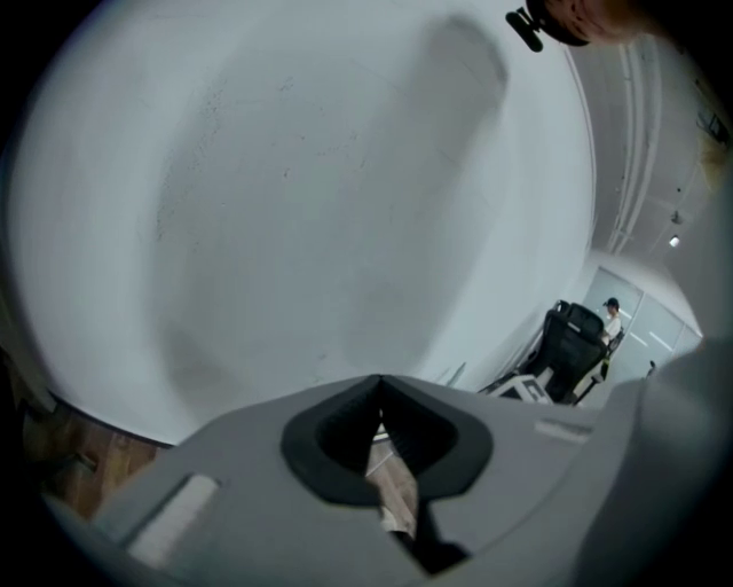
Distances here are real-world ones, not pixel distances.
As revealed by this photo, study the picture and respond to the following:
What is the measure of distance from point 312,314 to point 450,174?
30.1 cm

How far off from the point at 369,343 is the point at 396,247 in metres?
0.187

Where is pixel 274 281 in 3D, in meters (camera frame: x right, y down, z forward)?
(-0.127, -0.013, 0.197)

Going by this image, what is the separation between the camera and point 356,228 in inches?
8.30

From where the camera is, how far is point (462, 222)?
0.908 feet

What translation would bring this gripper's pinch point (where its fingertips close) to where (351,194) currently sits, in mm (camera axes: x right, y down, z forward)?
(-36, -169, 77)

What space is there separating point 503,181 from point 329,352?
48.5 centimetres

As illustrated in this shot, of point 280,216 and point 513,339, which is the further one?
point 513,339

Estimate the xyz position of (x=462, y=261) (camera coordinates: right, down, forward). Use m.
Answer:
(0.177, -0.060, 0.324)

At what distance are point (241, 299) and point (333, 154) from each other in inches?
8.21

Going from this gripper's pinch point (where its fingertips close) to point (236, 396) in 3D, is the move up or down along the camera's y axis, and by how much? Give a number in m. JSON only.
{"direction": "down", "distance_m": 0.145}

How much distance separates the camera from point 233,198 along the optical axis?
136mm

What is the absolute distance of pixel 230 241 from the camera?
0.506 ft

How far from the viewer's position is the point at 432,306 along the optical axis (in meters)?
0.349

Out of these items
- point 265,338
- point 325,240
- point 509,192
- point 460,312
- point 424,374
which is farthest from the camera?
point 424,374

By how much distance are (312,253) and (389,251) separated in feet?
0.362

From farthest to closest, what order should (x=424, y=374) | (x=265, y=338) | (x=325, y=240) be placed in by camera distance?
1. (x=424, y=374)
2. (x=265, y=338)
3. (x=325, y=240)

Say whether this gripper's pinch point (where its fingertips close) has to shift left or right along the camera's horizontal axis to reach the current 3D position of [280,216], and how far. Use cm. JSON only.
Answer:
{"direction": "left", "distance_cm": 11.3}

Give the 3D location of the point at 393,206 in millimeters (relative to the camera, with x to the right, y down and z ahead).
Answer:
(25, -114, 215)

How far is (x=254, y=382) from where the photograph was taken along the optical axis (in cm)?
24.9

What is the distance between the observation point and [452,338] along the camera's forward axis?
0.461 meters

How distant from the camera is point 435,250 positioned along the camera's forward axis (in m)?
0.281

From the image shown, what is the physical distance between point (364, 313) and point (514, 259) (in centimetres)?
47.6

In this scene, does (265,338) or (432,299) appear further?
(432,299)

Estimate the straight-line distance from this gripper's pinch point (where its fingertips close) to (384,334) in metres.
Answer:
0.219

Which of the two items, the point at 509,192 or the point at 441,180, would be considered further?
the point at 509,192

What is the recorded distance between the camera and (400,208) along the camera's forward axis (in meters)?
0.220
